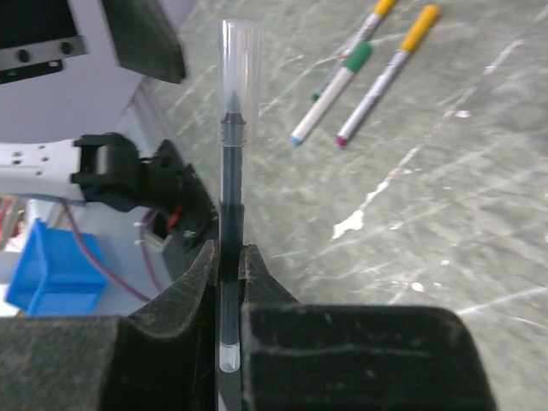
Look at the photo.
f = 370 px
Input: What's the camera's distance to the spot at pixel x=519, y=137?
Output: 0.275 m
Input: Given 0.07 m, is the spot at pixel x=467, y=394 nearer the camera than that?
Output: Yes
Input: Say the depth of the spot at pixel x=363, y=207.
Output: 0.347 m
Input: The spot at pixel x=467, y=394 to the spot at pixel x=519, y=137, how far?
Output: 0.299 m
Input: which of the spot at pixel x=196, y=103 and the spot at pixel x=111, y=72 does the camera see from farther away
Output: The spot at pixel x=111, y=72
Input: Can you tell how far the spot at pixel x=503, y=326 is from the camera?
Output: 0.260 m
